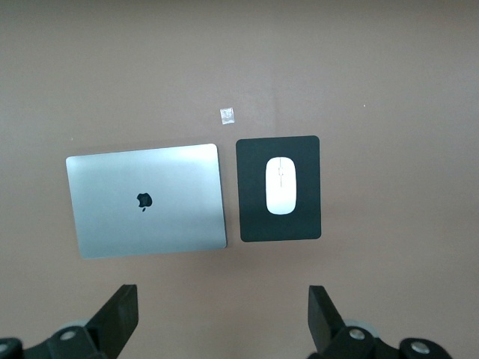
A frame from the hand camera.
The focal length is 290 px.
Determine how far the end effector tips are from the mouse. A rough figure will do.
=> 42 centimeters away.
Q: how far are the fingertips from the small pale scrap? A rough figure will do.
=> 44 centimeters away.
